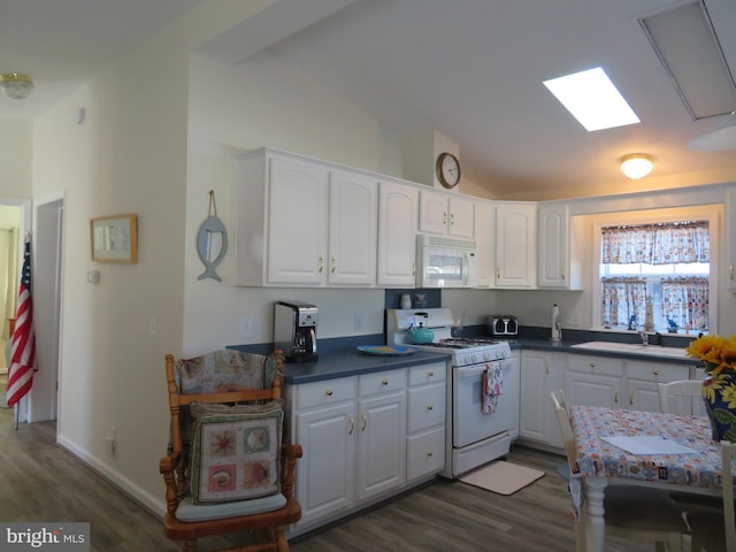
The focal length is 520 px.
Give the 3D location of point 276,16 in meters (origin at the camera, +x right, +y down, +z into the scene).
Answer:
(-0.45, -1.29, 2.56)

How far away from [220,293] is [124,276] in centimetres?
84

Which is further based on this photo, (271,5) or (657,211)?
(657,211)

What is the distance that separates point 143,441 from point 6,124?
131 inches

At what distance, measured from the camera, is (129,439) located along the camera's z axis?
3328mm

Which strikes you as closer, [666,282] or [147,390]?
[147,390]

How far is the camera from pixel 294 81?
3529 millimetres

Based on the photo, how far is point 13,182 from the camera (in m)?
4.62

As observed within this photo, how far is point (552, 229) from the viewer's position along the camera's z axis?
15.1ft

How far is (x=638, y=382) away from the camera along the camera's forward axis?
3.82m

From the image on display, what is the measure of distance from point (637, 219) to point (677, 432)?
281cm

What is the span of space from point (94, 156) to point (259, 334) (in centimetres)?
190

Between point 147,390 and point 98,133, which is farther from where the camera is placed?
point 98,133

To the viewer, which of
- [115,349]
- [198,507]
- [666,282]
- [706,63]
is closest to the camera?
[198,507]

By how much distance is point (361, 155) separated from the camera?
13.1 feet

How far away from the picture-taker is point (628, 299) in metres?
4.53

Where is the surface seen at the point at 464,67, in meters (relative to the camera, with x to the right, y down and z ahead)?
(0.63, -1.36, 3.36)

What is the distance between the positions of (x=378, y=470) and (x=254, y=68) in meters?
2.64

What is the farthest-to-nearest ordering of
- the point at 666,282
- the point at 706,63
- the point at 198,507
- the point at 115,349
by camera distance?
the point at 666,282 > the point at 115,349 > the point at 706,63 > the point at 198,507

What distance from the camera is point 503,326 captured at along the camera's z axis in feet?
16.1

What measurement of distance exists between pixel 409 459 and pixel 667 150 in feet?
9.78

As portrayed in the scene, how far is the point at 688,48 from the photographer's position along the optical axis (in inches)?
113

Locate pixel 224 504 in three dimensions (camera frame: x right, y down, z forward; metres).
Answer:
(-0.62, 0.98, 2.22)
